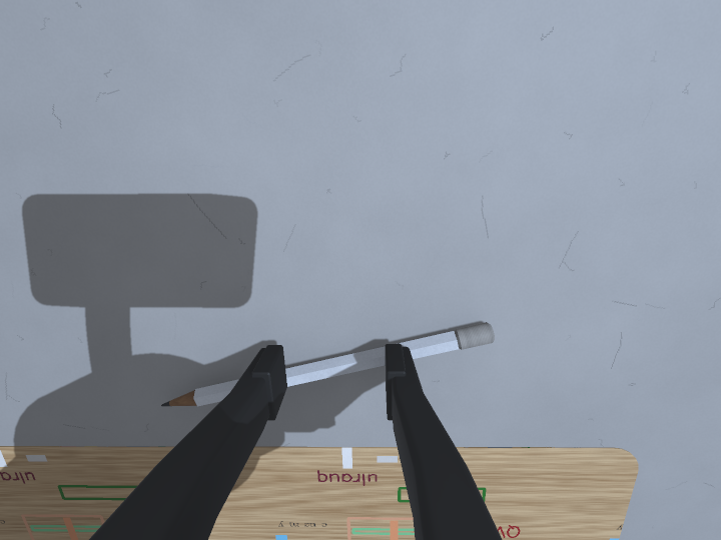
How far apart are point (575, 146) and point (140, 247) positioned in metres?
0.153

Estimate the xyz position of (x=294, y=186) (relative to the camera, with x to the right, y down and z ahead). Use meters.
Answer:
(-0.022, -0.028, 0.126)

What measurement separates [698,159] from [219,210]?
0.523 feet

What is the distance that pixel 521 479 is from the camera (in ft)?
0.540

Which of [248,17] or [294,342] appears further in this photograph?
[294,342]

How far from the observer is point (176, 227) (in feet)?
0.432

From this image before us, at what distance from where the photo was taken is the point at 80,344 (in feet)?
0.487

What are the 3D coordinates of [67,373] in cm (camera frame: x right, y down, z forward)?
(-12.1, 4.3, 15.3)

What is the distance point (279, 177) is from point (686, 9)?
0.427 feet

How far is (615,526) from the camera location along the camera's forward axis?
0.172m

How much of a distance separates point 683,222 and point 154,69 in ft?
0.593

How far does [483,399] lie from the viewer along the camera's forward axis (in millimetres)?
152

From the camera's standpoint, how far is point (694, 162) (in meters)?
0.120

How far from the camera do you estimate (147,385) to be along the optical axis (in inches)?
6.07

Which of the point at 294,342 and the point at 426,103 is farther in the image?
the point at 294,342

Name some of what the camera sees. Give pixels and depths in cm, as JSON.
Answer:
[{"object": "pencil", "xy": [352, 362], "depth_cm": 13.9}]

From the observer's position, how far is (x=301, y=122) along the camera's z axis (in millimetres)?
119
